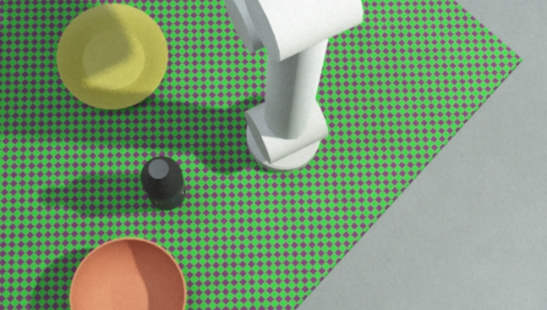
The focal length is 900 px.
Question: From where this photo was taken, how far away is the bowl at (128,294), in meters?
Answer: around 1.49 m

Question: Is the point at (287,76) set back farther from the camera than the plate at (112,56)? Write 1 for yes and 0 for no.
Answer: 0

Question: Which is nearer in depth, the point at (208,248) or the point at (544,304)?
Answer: the point at (208,248)

